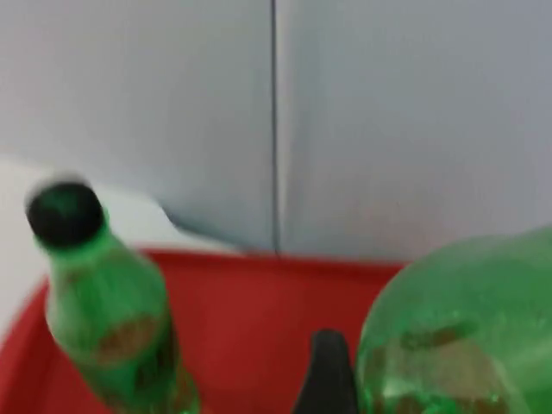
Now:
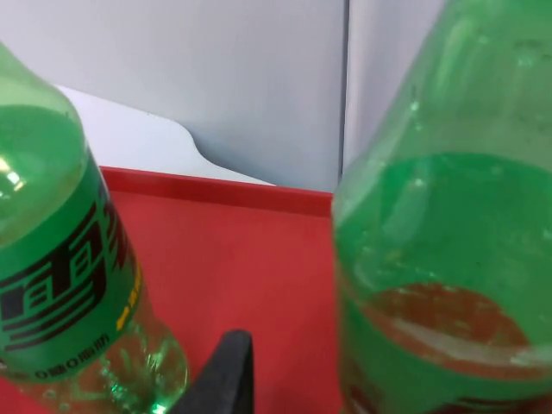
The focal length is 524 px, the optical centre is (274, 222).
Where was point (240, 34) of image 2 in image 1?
[202, 148]
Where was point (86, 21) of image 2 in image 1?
[78, 129]
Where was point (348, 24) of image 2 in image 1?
[276, 150]
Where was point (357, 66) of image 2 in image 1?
[284, 173]
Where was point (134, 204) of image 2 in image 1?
hidden
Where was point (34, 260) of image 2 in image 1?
[150, 343]
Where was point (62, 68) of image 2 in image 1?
[51, 156]
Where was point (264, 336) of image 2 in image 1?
[237, 353]
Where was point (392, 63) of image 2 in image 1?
[305, 173]
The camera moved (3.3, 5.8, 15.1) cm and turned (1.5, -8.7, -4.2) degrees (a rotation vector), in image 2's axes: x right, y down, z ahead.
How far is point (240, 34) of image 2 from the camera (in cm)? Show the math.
Match in image 1: (202, 148)
Lens distortion: small
With the camera's turn undone = (202, 148) rotated by (-1.5, 8.7, 4.2) degrees = (287, 160)
Disparity in y = 160 - 34 = 126 px
Pixels from centre = 160 - 222 = -62 px
Depth = (focal length * move down - pixels from centre * move ahead) / disparity = (524 * 5.8 - (-62) * 15.1) / 126 = (3039.2 - (-936.2)) / 126 = 3975.4 / 126 = 31.6 cm
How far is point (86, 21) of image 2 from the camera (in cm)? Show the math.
Match in image 1: (78, 129)
Lens distortion: small
With the camera's turn undone = (78, 129) rotated by (-1.5, 8.7, 4.2) degrees = (171, 136)
Disparity in y = 136 - 21 = 115 px
Pixels from centre = 136 - 222 = -86 px
Depth = (focal length * move down - pixels from centre * move ahead) / disparity = (524 * 5.8 - (-86) * 15.1) / 115 = (3039.2 - (-1298.6)) / 115 = 4337.8 / 115 = 37.7 cm
